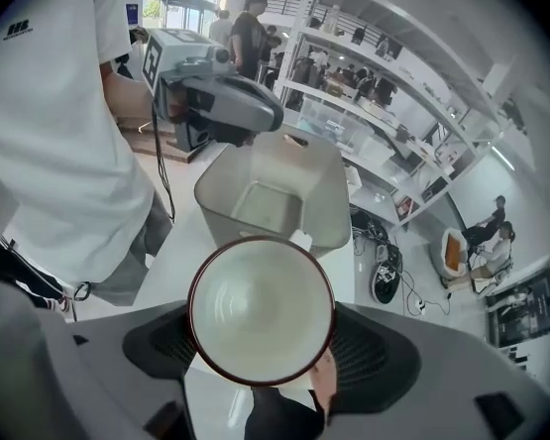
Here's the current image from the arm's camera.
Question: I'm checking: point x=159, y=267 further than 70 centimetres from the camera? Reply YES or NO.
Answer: NO

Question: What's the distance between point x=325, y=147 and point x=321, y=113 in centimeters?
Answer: 89.4 centimetres

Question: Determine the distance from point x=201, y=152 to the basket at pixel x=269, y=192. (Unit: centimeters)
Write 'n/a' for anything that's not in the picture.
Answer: 176.1 centimetres

